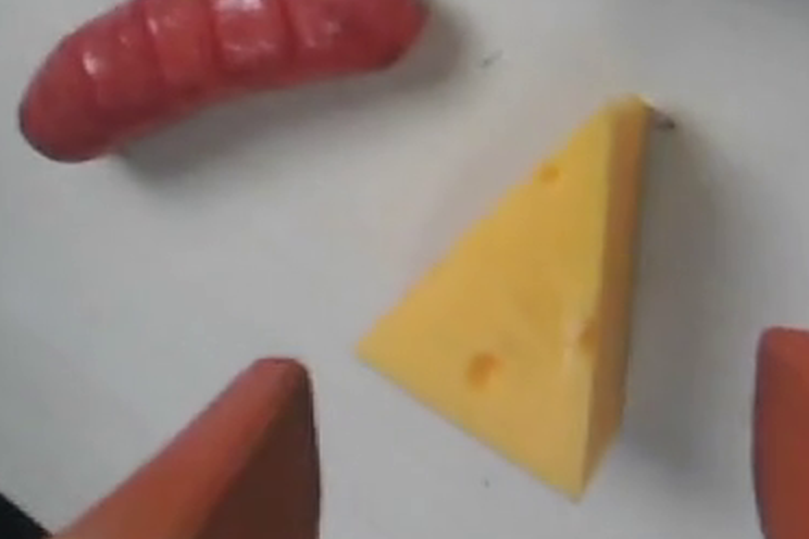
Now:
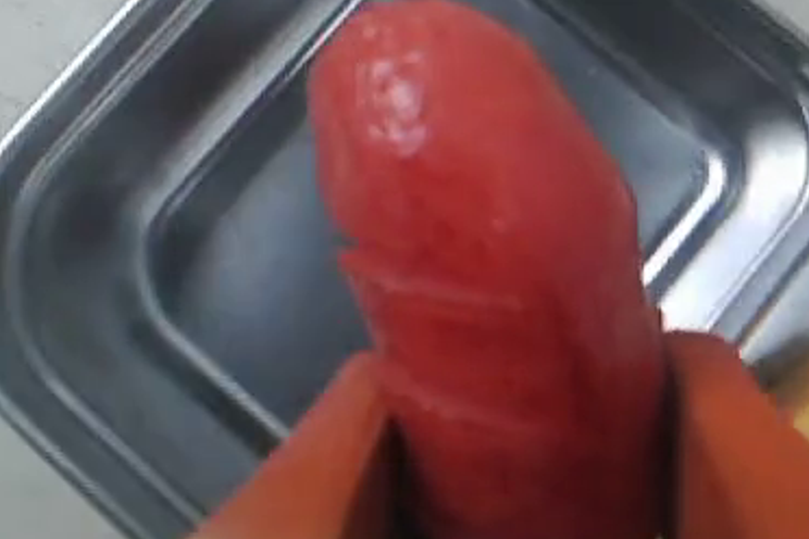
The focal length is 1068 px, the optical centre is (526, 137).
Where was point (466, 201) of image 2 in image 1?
moved
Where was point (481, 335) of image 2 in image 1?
moved
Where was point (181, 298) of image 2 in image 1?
out of view
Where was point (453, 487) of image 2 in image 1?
on the gripper
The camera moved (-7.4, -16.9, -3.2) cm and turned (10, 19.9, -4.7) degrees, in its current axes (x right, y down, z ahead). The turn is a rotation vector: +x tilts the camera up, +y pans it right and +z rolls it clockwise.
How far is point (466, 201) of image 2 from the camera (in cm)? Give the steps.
Same point in image 1: it moved, so can't triangulate
Estimated depth ~ 8.9 cm
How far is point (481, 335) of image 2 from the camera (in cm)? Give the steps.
Same point in image 1: it moved, so can't triangulate
Estimated depth ~ 9.2 cm
